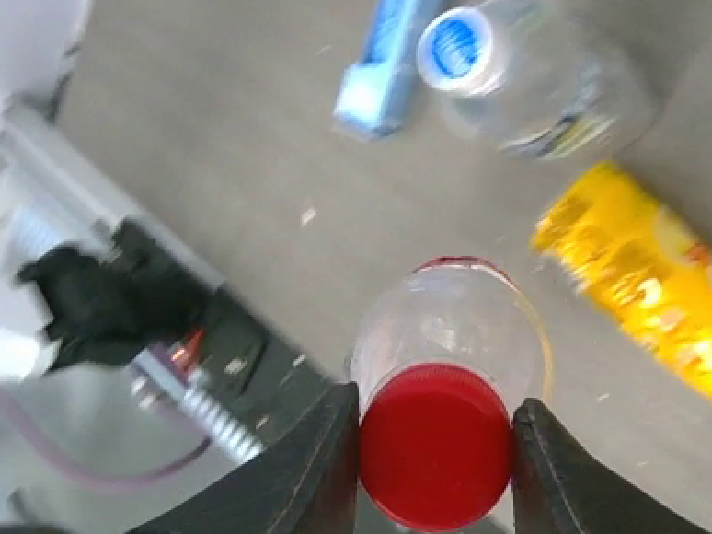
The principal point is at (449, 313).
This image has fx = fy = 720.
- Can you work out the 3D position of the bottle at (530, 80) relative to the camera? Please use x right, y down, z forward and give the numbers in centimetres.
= (3.4, -9.7, 29.8)
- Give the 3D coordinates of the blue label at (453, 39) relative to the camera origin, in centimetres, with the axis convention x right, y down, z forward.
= (0.1, -10.7, 27.9)
